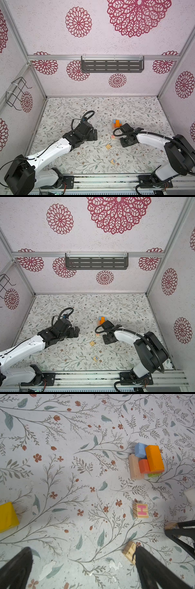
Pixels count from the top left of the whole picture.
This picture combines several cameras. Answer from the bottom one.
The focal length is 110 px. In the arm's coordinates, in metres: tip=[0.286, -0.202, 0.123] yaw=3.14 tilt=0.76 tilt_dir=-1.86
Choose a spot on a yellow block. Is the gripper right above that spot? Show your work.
Yellow block: at (3, 518)
Where the gripper would land: (67, 535)
Gap right in the picture ≈ -0.098 m
Gap up in the picture ≈ 0.029 m
Picture right, in the arm's axes = (cos(yaw), sin(yaw)) = (cos(3.14), sin(3.14)) = (-1.000, 0.002)
Picture up, in the arm's axes = (-sin(yaw), cos(yaw)) = (-0.002, -1.000)
Move = gap right × picture right + gap up × picture up = -0.098 × (-1.000, 0.002) + 0.029 × (-0.002, -1.000) = (0.098, -0.029) m
Target = tip + move = (0.286, -0.202) + (0.098, -0.029) = (0.384, -0.231) m
Length of the move = √(0.098² + (-0.029)²) = 0.102 m
Lined up (within 0.02 m)? 0.102 ≥ 0.02, so no
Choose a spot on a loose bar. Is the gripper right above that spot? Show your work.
Loose bar: at (129, 551)
Where the gripper would land: (67, 535)
Gap right in the picture ≈ 0.124 m
Gap up in the picture ≈ -0.032 m
Picture right, in the arm's axes = (cos(yaw), sin(yaw)) = (cos(3.14), sin(3.14)) = (-1.000, 0.002)
Picture up, in the arm's axes = (-sin(yaw), cos(yaw)) = (-0.002, -1.000)
Move = gap right × picture right + gap up × picture up = 0.124 × (-1.000, 0.002) + (-0.032) × (-0.002, -1.000) = (-0.124, 0.032) m
Target = tip + move = (0.286, -0.202) + (-0.124, 0.032) = (0.162, -0.170) m
Length of the move = √((-0.124)² + 0.032²) = 0.128 m
Lined up (within 0.02 m)? 0.128 ≥ 0.02, so no
